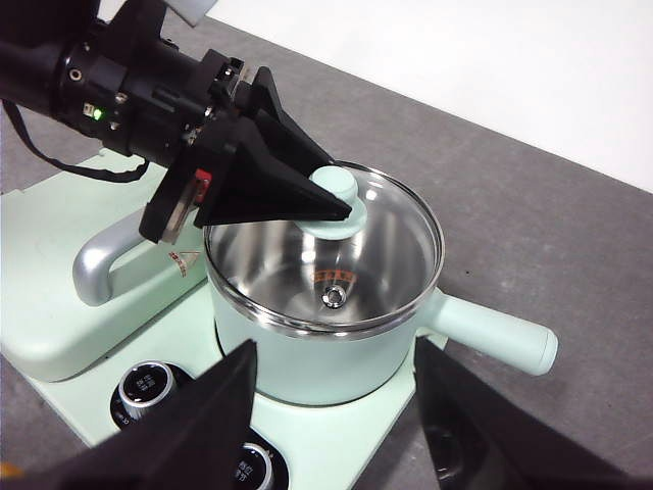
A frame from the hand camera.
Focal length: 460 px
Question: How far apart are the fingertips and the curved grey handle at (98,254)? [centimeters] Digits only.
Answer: 24.1

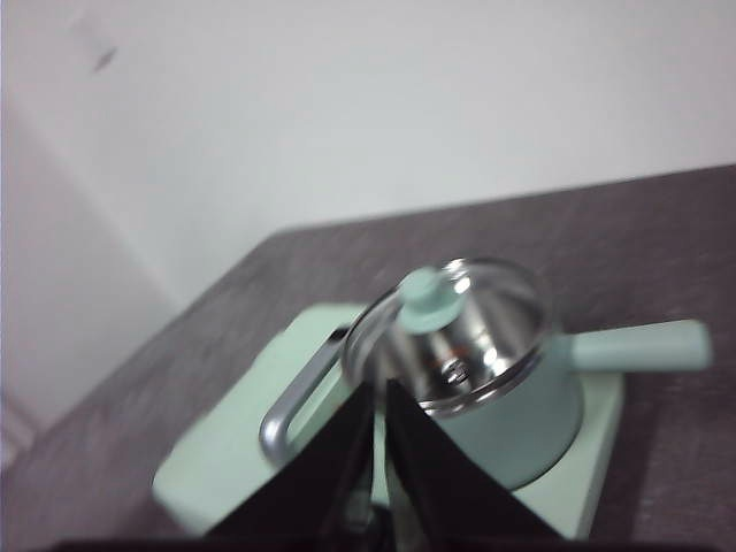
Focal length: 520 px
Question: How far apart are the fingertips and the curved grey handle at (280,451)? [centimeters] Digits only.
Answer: 30.0

